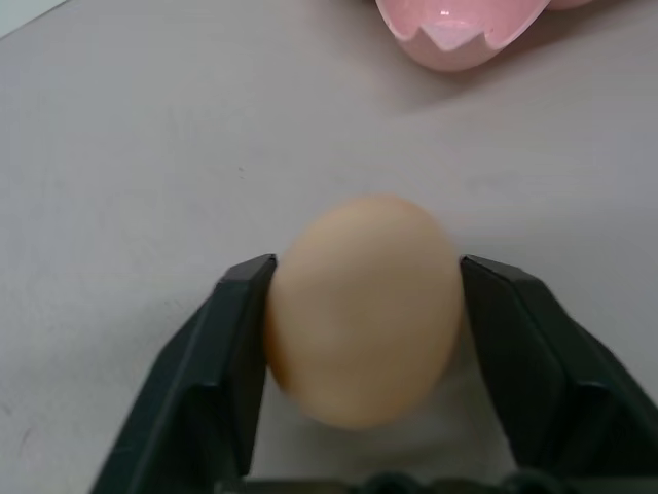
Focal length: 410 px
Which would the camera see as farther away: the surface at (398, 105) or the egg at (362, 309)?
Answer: I'd go with the surface at (398, 105).
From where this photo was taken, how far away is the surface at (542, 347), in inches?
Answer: The surface at (542, 347) sits about 2.6 in away.
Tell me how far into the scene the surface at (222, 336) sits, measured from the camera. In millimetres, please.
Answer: Depth: 66 mm.
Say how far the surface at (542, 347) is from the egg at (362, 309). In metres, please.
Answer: ~0.032 m
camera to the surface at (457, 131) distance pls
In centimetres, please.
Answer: About 12.7 cm from the camera.
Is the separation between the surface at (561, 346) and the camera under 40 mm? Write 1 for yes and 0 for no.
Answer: 0
